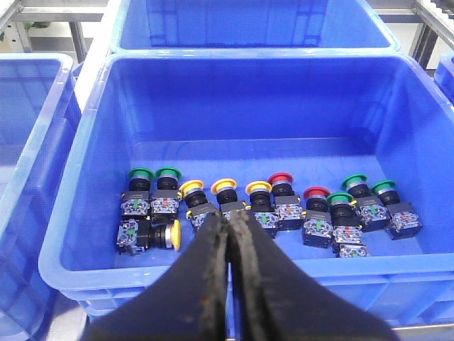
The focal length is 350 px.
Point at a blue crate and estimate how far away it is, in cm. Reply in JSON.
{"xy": [149, 24], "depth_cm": 75.6}
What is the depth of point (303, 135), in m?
0.595
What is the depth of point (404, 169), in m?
0.496
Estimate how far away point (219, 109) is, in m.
0.539
